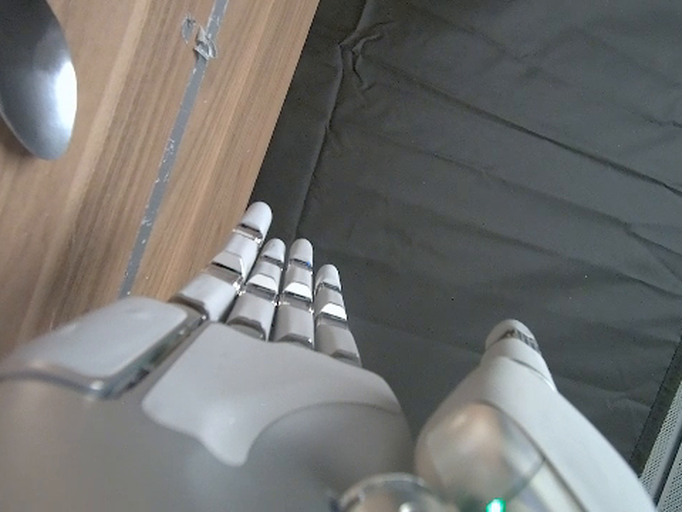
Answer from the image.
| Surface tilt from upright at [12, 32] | 80 deg |
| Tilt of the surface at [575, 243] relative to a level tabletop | 87 deg |
